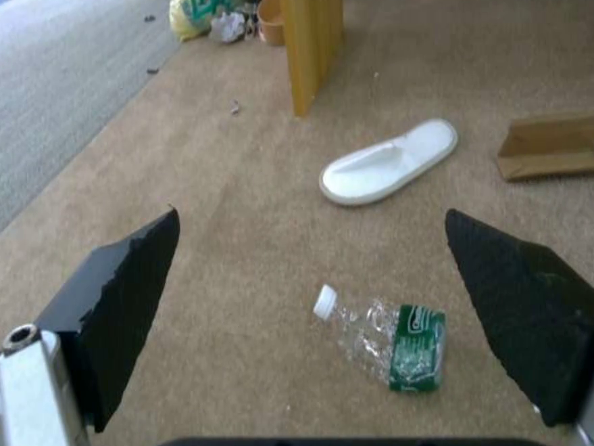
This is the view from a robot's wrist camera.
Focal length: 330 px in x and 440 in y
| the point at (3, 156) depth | 903 millimeters |
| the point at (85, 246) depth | 610 millimeters |
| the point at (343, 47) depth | 926 millimeters |
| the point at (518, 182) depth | 525 millimeters |
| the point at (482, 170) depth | 554 millimeters |
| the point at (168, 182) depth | 687 millimeters |
